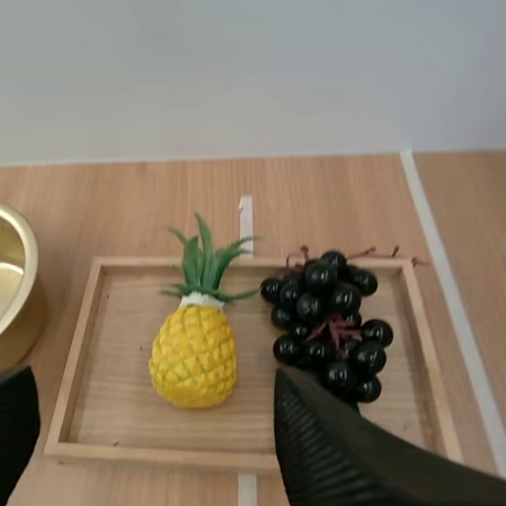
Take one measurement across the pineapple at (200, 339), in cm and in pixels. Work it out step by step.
Real size: about 11.0 cm
Opposite edges: (191, 407), (214, 251)
Apparent size = sqrt((214 - 191)^2 + (407 - 251)^2) = 158 px
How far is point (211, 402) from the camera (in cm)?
27.6
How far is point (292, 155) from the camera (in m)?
0.453
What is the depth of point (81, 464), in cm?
29.7
